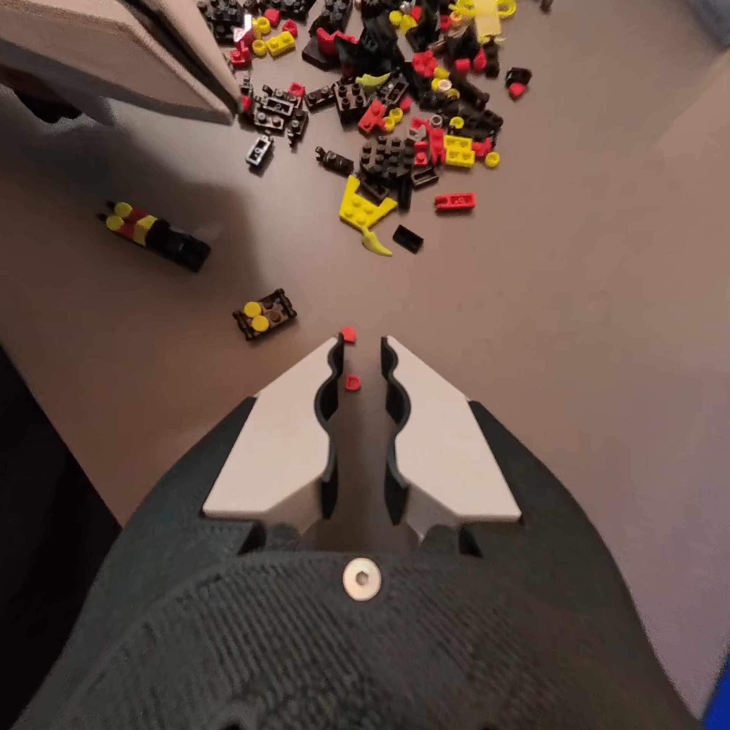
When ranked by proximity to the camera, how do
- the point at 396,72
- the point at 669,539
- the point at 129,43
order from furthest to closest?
1. the point at 396,72
2. the point at 669,539
3. the point at 129,43

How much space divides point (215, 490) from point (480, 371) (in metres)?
0.140

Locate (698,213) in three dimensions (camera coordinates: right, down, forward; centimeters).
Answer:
(20.3, -9.2, 18.9)

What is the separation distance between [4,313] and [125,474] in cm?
10.4

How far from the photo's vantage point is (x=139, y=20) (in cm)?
7.6

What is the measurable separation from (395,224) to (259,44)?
0.455 ft

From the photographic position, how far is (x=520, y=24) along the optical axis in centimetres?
20.1

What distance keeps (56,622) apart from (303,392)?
0.159 m

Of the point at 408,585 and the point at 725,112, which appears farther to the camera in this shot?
the point at 725,112

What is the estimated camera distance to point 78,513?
146 mm

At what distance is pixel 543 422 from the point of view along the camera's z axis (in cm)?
16.5

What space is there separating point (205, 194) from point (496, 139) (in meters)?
0.175

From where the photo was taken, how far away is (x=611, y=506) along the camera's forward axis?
161mm

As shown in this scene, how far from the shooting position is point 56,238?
0.539ft

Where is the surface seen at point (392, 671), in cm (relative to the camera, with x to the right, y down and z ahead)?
(0.4, 4.1, 4.1)

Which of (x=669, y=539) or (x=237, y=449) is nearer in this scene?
(x=237, y=449)

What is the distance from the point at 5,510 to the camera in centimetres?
12.5

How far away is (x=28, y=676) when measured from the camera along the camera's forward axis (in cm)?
12.4

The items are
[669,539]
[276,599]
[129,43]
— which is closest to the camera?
[276,599]

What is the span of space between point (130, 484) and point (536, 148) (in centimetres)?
29.2

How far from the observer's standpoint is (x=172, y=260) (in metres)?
0.165

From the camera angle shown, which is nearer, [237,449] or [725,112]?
[237,449]

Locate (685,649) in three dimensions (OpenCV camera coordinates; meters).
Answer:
(0.157, 0.140, 0.152)
